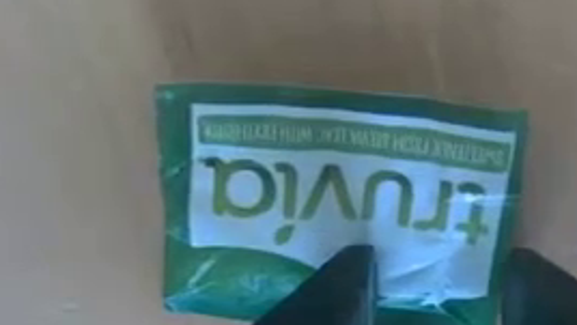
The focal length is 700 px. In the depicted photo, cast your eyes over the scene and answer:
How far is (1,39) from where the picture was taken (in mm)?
99

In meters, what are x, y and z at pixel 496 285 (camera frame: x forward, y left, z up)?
(0.095, -0.029, -0.017)

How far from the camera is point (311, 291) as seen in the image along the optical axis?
0.083 metres

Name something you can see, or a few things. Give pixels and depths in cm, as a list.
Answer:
- sachet (420, 298): 9.7 cm

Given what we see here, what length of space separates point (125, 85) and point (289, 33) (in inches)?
0.93

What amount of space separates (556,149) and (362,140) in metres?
0.028

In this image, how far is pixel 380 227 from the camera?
0.310 ft

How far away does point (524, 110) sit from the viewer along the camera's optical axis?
93mm

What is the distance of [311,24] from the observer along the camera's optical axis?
0.093 metres

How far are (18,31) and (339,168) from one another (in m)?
0.047

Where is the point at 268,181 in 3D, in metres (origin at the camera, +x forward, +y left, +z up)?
(0.094, 0.002, -0.003)

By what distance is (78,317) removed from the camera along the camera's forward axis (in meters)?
0.110

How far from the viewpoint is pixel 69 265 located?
10.7 cm

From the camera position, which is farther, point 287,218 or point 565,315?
point 287,218

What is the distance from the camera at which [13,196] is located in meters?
0.105
